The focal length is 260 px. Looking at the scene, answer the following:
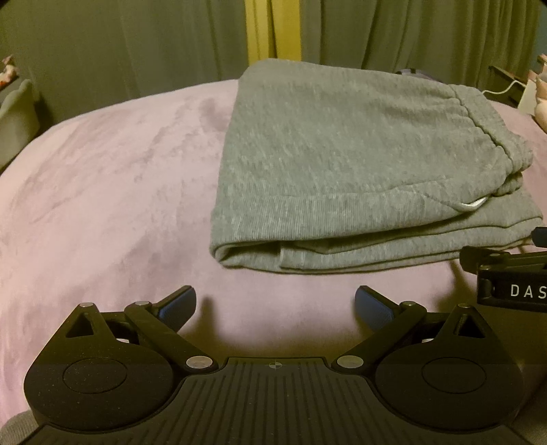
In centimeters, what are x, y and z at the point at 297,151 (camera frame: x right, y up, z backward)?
(1.9, 6.2, -20.1)

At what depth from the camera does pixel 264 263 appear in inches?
7.17

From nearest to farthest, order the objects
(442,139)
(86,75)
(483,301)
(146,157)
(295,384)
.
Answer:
(295,384)
(483,301)
(442,139)
(146,157)
(86,75)

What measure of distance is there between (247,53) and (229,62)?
94mm

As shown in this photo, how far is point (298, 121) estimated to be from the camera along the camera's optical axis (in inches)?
9.16

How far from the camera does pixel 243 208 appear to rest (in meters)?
0.170

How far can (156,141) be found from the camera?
0.302 meters

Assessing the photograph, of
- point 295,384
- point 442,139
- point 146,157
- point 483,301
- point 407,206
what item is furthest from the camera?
point 146,157

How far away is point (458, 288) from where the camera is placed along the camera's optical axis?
0.165 meters

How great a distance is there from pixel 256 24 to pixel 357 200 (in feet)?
3.493

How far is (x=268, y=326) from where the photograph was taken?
0.164 metres

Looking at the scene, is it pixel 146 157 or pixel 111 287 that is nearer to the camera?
pixel 111 287

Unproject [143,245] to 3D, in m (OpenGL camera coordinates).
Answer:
(-0.112, -0.016, -0.198)

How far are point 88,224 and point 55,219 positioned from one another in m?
0.074

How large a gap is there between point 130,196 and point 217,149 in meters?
0.111

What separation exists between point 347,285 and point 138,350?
15.3 centimetres

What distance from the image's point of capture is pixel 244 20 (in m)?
0.801

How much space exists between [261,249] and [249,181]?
5.0 centimetres

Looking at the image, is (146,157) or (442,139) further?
(146,157)

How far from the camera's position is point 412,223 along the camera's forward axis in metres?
0.155

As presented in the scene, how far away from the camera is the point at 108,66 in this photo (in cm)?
87.5

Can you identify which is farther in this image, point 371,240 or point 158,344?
point 371,240

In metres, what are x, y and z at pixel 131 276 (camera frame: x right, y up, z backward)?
(-0.116, -0.040, -0.181)
